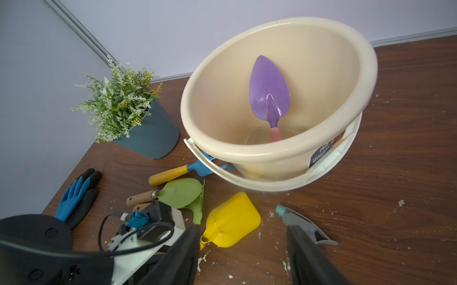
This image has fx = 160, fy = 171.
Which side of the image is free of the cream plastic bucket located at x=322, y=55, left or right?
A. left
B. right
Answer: A. left
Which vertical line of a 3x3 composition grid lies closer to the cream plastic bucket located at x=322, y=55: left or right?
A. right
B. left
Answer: A. right
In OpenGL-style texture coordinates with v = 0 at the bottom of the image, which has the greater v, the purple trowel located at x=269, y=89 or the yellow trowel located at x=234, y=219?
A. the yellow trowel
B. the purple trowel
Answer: B. the purple trowel
